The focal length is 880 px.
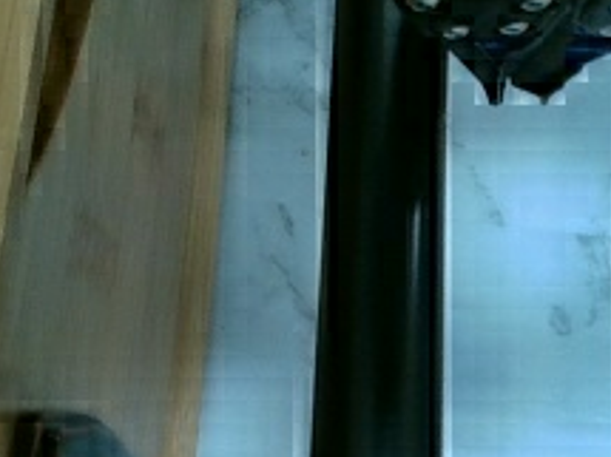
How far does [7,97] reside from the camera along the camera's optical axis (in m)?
0.106

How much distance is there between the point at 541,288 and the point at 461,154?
0.133 feet

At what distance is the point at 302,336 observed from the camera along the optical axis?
0.216 metres

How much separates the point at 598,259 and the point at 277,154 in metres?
0.087

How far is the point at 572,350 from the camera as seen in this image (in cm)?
20.9

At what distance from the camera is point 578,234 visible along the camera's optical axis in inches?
8.61

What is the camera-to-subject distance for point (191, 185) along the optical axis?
0.219 m

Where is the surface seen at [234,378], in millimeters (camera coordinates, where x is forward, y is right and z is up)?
(214, -17, -37)

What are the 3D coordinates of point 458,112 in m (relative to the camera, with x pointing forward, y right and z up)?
(0.231, 0.041, 0.031)

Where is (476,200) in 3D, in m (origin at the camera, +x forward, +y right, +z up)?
(0.224, 0.044, 0.007)

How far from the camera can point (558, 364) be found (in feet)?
0.682

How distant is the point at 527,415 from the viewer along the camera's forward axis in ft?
0.671

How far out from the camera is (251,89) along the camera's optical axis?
241mm

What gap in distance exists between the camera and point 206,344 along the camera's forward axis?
0.711ft

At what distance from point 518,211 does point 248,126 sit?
0.075m

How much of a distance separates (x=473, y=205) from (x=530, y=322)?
1.31 inches

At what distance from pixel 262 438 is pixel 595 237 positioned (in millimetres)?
96
